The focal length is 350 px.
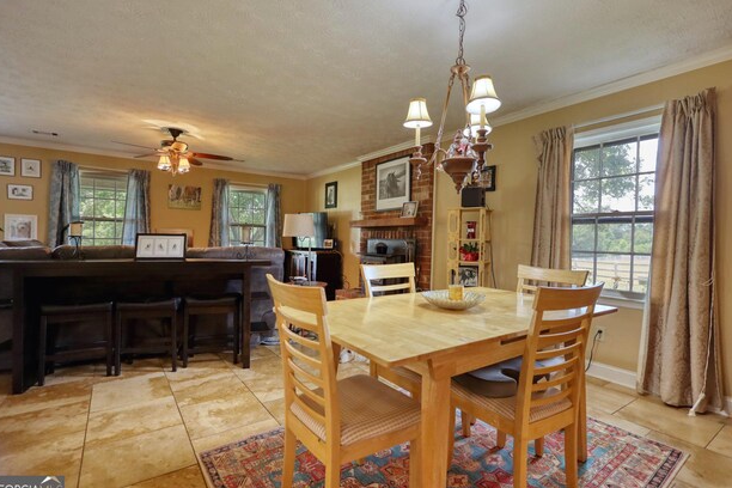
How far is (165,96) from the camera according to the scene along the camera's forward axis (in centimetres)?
319

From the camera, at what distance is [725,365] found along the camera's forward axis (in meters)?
2.19

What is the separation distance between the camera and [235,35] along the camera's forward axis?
2.19 m

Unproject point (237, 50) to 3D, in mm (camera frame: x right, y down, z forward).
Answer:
(-868, -1306, 2377)

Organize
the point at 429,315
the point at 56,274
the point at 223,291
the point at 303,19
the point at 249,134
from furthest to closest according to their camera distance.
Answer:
the point at 249,134 → the point at 223,291 → the point at 56,274 → the point at 303,19 → the point at 429,315

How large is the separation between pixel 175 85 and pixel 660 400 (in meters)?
4.41

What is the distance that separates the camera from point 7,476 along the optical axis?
1534 mm

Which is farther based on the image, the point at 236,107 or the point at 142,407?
the point at 236,107

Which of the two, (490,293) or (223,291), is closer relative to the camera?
(490,293)

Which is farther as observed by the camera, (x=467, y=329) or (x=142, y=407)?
(x=142, y=407)

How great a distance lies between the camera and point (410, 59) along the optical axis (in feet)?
7.93

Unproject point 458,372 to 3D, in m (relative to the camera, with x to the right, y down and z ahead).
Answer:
(0.32, 0.45, 1.21)

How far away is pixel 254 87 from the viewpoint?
2.98 m

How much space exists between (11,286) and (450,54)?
369 centimetres

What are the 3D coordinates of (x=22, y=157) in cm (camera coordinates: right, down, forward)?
(-475, -120, 489)

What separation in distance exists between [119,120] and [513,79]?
4.06 m

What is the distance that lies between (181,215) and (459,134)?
18.5 ft

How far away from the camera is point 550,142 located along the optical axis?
9.92ft

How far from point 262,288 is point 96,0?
2.40 meters

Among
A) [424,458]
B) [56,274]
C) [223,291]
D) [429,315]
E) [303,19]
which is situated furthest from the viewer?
[223,291]

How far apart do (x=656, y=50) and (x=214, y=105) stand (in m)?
3.54

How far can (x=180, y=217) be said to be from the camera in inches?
236

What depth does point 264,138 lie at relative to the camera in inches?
178
